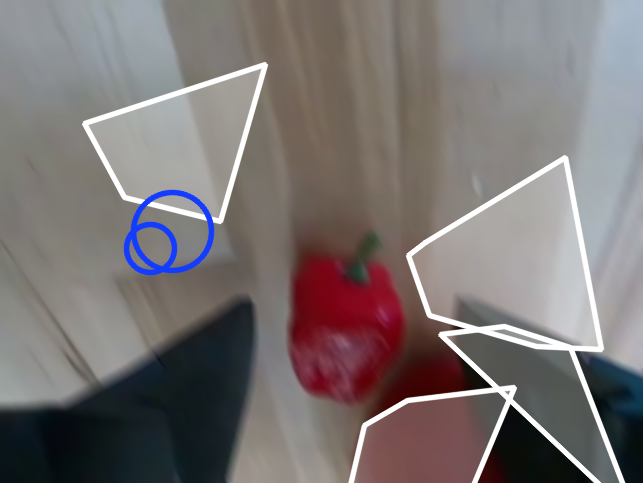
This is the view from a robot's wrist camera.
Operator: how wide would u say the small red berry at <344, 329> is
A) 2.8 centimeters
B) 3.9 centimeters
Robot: A
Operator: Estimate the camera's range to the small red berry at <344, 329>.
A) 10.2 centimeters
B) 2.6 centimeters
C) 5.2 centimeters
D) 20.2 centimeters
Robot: A
